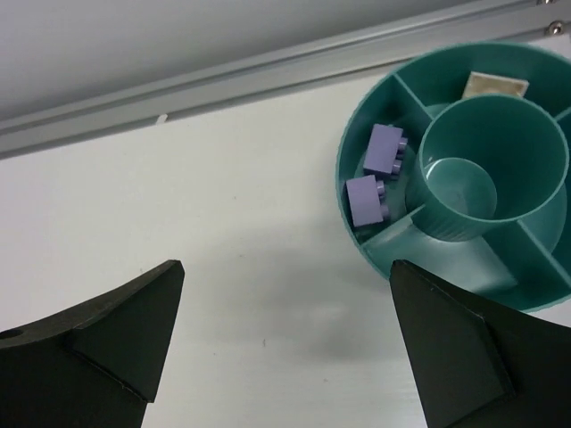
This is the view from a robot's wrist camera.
Seen from the camera, the spot at column 380, row 382 lies at a depth of 0.26 meters.
As far as I can tell, the spot at column 440, row 157 is 0.25 meters from the camera.
As far as I can tell, the spot at column 274, row 194 is 0.31 meters from the camera.
For the spot at column 444, row 159 versus the spot at column 291, row 113, closer to the camera is the spot at column 444, row 159.
The picture puts the spot at column 86, row 250 at a depth of 0.34 meters.
